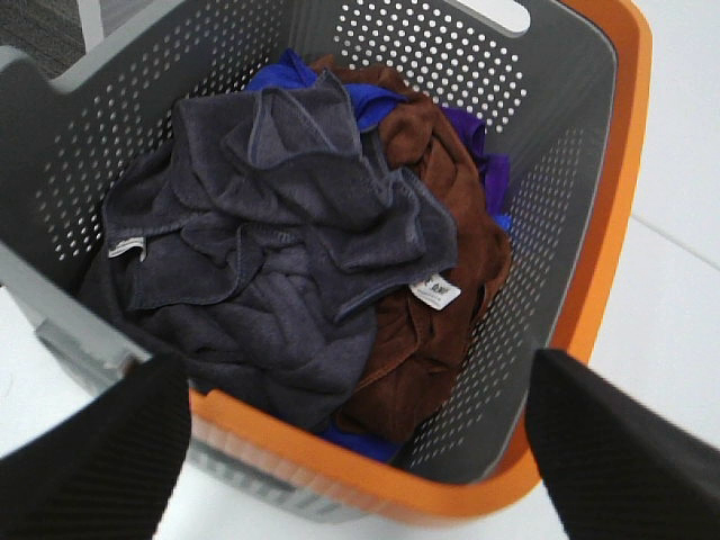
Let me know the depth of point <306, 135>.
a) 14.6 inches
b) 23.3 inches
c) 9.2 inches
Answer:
a)
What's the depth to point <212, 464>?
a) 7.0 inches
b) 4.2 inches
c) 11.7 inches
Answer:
c)
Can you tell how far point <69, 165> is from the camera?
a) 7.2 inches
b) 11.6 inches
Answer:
b)
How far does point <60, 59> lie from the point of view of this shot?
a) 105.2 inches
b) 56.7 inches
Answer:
b)
